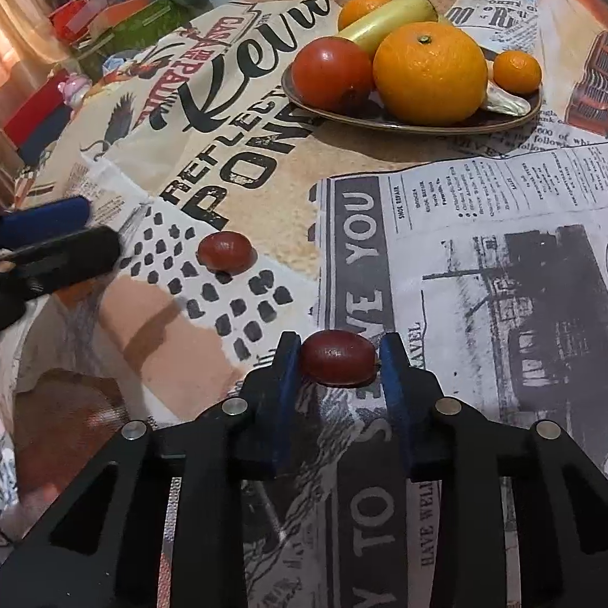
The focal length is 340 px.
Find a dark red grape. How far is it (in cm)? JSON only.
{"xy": [337, 358], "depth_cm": 11.4}
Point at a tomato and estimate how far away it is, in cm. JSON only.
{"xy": [331, 68], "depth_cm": 16.6}
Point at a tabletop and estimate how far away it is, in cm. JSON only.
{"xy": [590, 239], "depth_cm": 13.8}
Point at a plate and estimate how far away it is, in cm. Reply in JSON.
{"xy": [417, 123], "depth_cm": 17.1}
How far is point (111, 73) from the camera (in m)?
0.296
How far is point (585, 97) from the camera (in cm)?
18.9
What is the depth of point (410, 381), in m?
0.090
